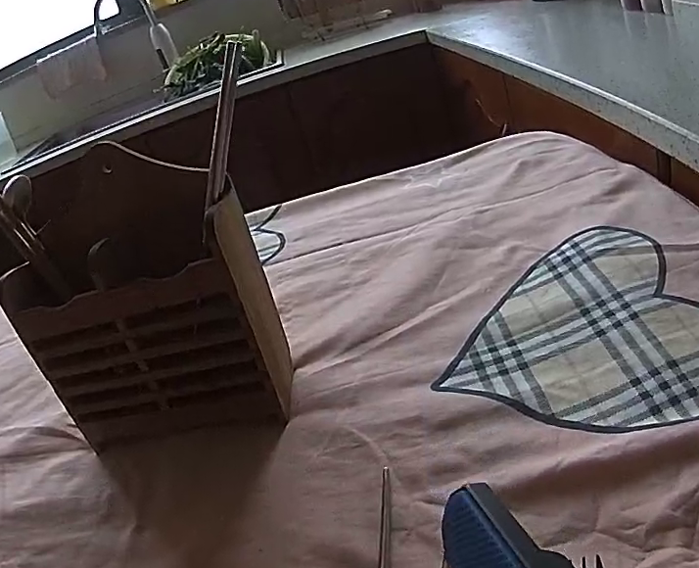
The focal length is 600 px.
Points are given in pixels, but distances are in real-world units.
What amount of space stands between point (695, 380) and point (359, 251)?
0.316 meters

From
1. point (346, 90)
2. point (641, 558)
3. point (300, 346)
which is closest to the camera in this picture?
point (641, 558)

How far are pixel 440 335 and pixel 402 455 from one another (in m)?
0.107

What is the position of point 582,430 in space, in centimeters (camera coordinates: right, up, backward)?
(12.3, -7.2, -28.9)

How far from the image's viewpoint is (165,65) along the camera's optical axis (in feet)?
5.447

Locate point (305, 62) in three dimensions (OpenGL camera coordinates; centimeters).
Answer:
(-8.2, 50.8, -132.3)

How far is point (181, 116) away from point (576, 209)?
1.087 metres

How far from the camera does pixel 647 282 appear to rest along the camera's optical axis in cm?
36.8

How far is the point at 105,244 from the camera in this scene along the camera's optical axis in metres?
0.322

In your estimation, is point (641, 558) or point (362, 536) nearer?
point (641, 558)

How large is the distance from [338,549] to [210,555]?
67mm

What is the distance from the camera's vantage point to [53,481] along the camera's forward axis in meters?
0.351

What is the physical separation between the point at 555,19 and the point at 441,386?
969 millimetres

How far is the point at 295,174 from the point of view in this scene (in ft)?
4.751

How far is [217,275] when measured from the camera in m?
0.315

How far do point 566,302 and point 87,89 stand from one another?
1816 mm

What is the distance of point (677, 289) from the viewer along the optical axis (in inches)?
13.91

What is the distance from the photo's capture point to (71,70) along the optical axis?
1.733 metres

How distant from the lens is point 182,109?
132.9cm

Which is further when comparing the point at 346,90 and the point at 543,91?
the point at 346,90

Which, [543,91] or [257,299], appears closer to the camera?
[257,299]

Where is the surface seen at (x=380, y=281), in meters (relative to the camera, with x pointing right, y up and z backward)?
(0.024, 0.002, -0.476)

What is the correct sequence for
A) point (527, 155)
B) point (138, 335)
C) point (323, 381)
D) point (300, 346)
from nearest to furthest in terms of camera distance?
point (138, 335), point (323, 381), point (300, 346), point (527, 155)
